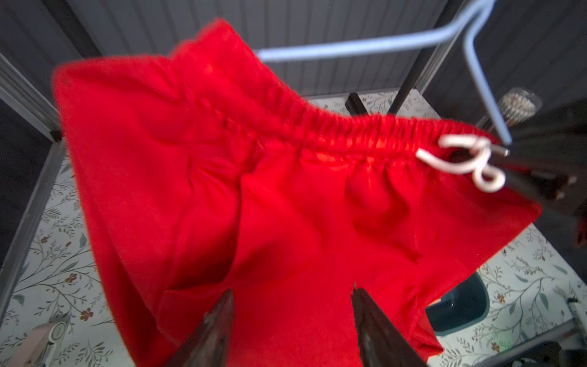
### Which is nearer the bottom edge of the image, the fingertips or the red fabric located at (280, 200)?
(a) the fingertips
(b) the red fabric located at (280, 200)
a

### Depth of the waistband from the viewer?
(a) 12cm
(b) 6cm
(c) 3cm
a

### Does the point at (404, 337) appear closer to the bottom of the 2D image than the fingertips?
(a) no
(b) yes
b

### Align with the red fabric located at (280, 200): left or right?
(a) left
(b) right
a

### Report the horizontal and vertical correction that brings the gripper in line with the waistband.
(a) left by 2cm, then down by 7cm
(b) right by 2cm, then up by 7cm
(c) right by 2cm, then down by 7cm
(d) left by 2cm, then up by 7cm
d

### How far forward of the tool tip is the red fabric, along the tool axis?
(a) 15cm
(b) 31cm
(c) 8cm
c

